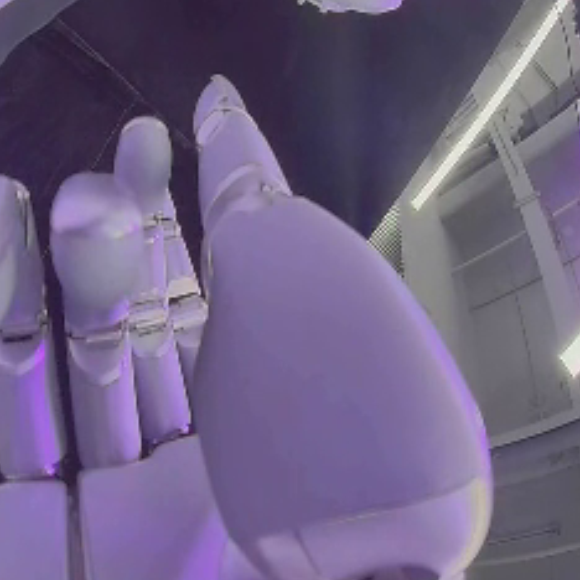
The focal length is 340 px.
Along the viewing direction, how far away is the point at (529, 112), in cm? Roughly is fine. ~270 centimetres
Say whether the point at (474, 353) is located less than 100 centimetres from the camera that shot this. No
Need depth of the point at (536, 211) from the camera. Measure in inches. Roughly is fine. ~81 inches
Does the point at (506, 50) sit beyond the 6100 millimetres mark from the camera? No
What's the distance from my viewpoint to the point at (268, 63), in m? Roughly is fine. ~0.97 metres
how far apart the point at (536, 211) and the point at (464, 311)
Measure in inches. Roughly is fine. ~36 inches
